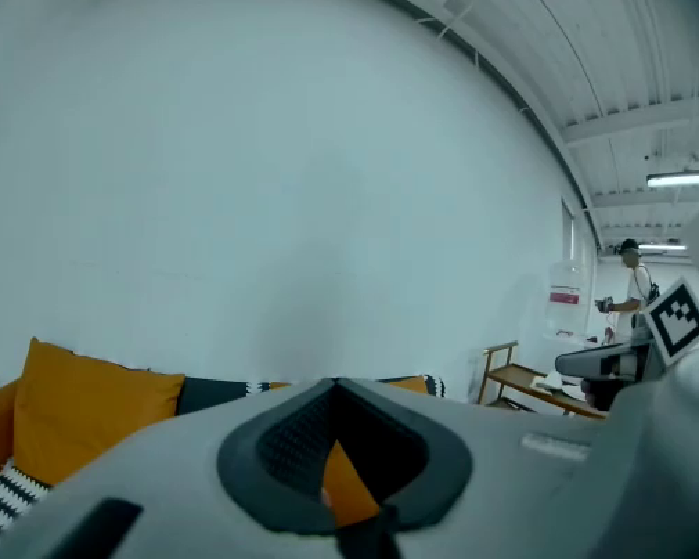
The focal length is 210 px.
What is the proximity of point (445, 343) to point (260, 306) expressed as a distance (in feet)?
2.539

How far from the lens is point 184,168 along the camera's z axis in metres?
0.430

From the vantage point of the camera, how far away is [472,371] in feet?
3.268

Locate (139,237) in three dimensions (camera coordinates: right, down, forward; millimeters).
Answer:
(-558, -112, 392)

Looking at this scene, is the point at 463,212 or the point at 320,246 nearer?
the point at 320,246

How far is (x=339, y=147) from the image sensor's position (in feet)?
2.031

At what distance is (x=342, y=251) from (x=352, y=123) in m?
0.460

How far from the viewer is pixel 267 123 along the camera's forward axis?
515mm

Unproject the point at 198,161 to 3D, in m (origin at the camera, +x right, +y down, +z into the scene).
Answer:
(-0.414, -0.332, 0.444)

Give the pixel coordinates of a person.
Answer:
(631, 287)

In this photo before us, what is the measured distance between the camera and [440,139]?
2.659 feet

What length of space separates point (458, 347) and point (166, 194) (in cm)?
125.7

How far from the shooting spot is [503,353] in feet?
3.384

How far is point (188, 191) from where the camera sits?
0.444 m

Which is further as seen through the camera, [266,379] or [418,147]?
[418,147]

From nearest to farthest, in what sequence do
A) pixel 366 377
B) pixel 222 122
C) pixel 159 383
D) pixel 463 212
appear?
pixel 159 383 → pixel 222 122 → pixel 366 377 → pixel 463 212

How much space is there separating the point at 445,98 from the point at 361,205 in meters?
0.843

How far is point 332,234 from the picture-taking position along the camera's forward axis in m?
0.629
